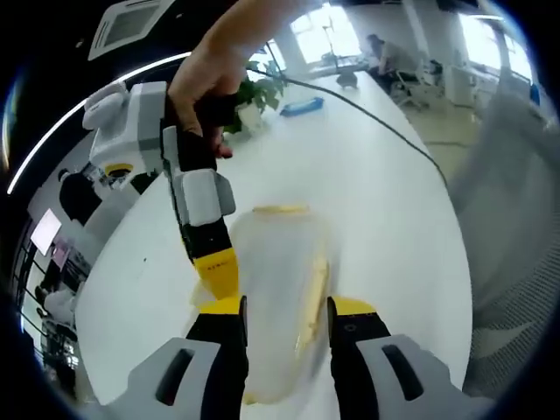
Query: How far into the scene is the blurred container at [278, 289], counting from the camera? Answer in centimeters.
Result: 20.4
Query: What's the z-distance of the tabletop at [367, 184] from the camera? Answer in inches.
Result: 10.7
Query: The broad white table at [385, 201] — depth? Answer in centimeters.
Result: 23.5
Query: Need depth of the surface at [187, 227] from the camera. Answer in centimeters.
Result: 10.7
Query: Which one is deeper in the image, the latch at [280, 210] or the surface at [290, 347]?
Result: latch at [280, 210]
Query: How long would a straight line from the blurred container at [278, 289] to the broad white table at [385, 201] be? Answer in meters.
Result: 0.184
